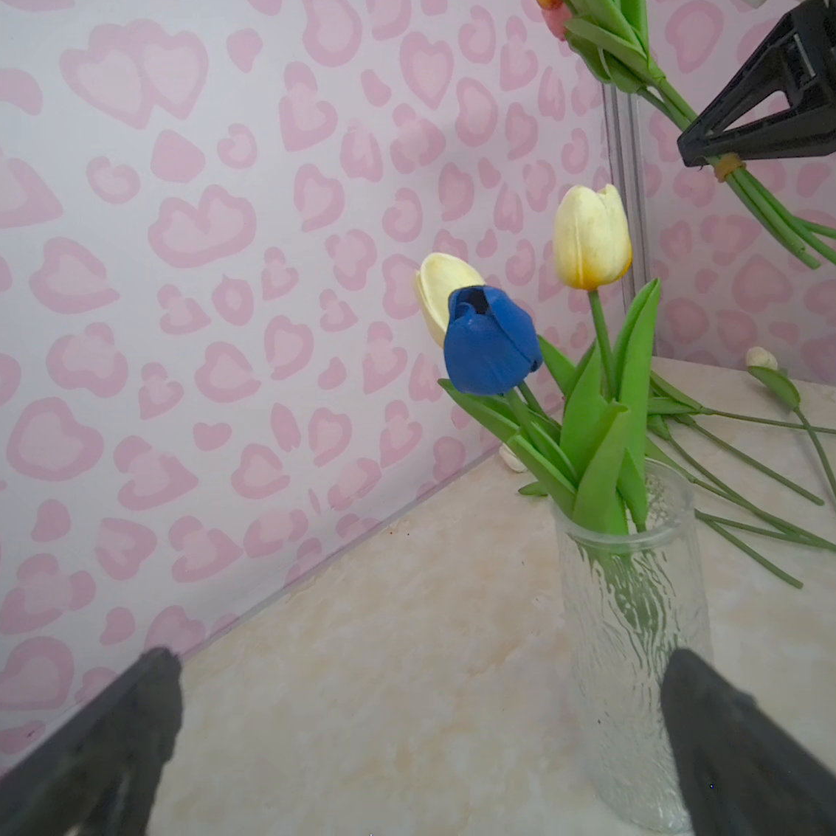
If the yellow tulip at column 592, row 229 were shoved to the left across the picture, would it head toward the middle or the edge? the middle
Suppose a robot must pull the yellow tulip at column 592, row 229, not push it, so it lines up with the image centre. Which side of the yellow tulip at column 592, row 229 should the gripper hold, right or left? left
